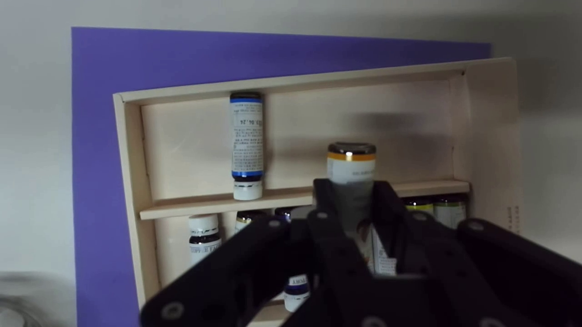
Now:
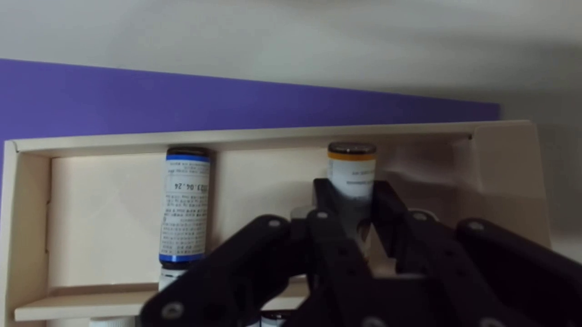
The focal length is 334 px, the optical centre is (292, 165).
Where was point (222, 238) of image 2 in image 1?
[273, 160]
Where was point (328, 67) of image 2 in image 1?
[349, 19]
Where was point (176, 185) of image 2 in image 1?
[241, 121]
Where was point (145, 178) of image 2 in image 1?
[213, 117]
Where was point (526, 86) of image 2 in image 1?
[513, 25]
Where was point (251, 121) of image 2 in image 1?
[289, 68]
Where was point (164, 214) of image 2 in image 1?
[234, 143]
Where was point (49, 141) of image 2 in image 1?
[144, 92]
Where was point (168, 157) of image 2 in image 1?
[231, 100]
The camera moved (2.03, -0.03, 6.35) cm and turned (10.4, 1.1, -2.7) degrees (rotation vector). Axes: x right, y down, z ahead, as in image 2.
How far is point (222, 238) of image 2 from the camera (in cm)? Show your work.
In image 1: (273, 160)
Lens distortion: small
Without the rotation = (273, 160) rotated by (-10.4, -1.1, 2.7) degrees = (265, 220)
Parallax in x = 265 - 222 = 43 px
Pixels from centre = 265 - 292 = -27 px
Depth = (focal length × move right - pixels from centre × move ahead) / parallax = (334 × 2.03 - (-27) × 6.35) / 43 = (678.02 - (-171.45)) / 43 = 849.47 / 43 = 19.8 cm
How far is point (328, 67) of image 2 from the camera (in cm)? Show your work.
In image 1: (349, 19)
Lens distortion: small
Without the rotation = (349, 19) rotated by (-10.4, -1.1, 2.7) degrees = (344, 89)
Parallax in y = 89 - 67 = 22 px
Pixels from centre = 89 - 165 = -76 px
Depth = (focal length × move down - pixels from centre × move ahead) / parallax = (334 × (-0.03) - (-76) × 6.35) / 22 = (-10.02 - (-482.6)) / 22 = 472.58 / 22 = 21.5 cm
